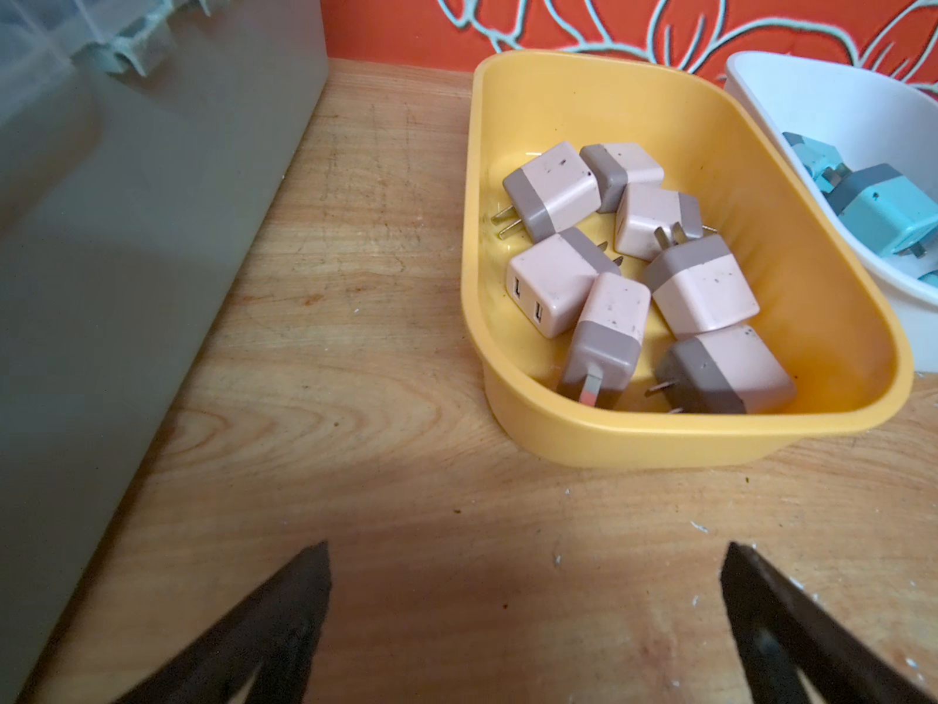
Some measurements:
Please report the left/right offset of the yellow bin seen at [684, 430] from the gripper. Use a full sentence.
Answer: Relative to the jaws, the side-to-side position of the yellow bin seen at [684, 430] is 4.6 centimeters to the right.
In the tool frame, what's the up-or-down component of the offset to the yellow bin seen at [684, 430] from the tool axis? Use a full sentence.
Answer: The gripper's vertical error to the yellow bin seen at [684, 430], expressed in its own frame, is 1.6 centimeters up.
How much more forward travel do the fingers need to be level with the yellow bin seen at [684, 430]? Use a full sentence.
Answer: Ignoring sideways offset, the yellow bin seen at [684, 430] is ahead of the fingertips along the tool axis by 2.7 centimeters.
